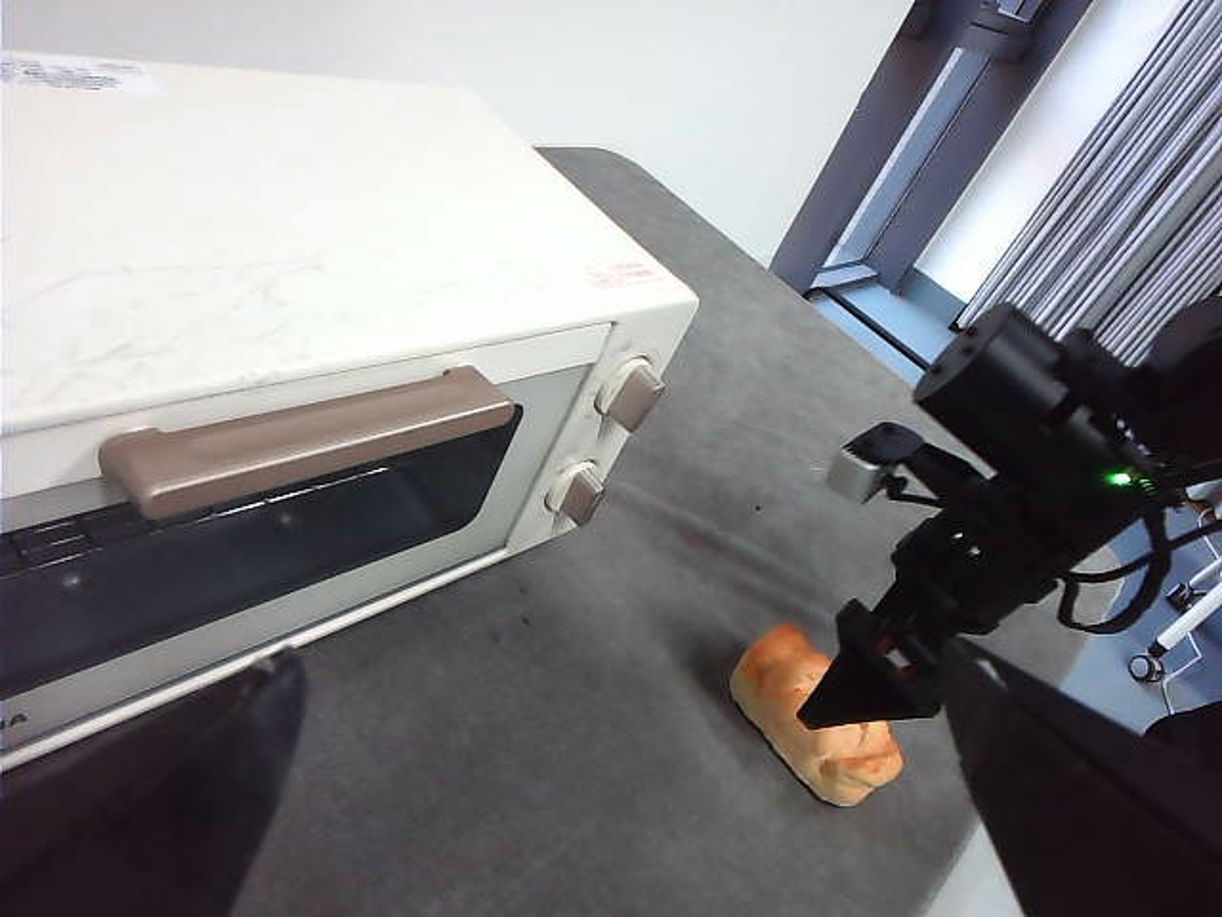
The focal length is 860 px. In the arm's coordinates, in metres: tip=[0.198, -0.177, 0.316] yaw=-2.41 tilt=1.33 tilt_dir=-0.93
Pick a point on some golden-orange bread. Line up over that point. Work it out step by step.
Golden-orange bread: pixel (774, 684)
Spot straight below the gripper: below the picture
Gap right in the picture ~ 0.180 m
Gap up in the picture ~ 0.251 m
Picture right, in the arm's axes = (cos(yaw), sin(yaw)) = (cos(-2.41), sin(-2.41)) = (-0.744, -0.668)
Picture up, in the arm's axes = (-sin(yaw), cos(yaw)) = (0.668, -0.744)
Move = gap right * picture right + gap up * picture up = 0.180 * (-0.744, -0.668) + 0.251 * (0.668, -0.744) = (0.034, -0.307) m
New position = tip + move = (0.198, -0.177) + (0.034, -0.307) = (0.232, -0.484) m
Length of the move = sqrt(0.034**2 + (-0.307)**2) = 0.309 m
Lined up already (within 0.02 m)? 0.309 >= 0.02, so no
